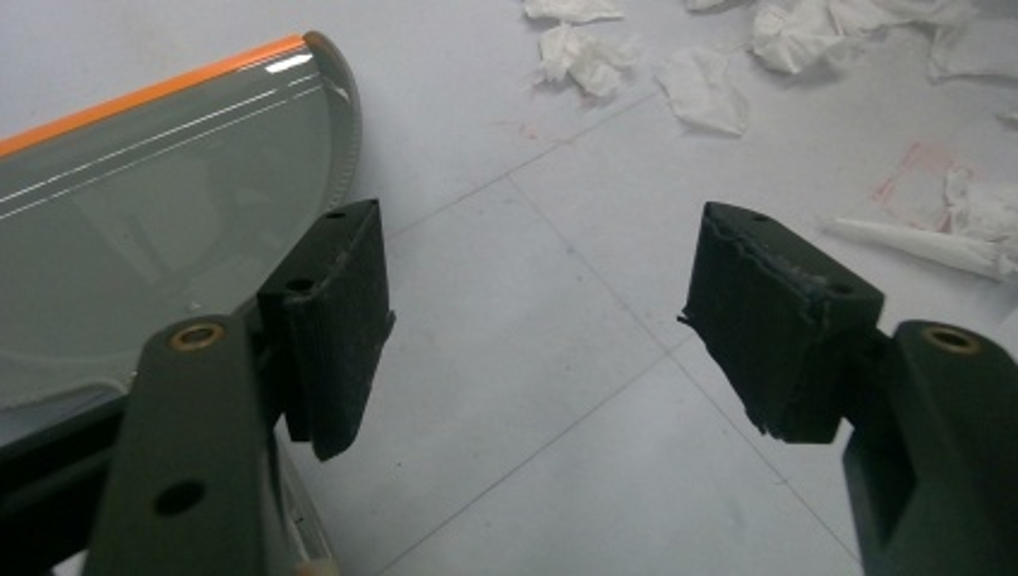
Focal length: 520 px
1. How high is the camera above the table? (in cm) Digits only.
16.1
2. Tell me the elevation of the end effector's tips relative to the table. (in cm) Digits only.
6.8
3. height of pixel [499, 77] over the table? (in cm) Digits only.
0.0
